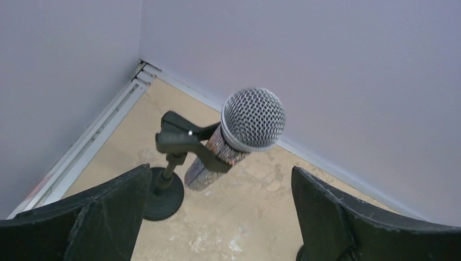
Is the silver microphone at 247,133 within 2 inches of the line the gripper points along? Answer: yep
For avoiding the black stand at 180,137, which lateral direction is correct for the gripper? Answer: right
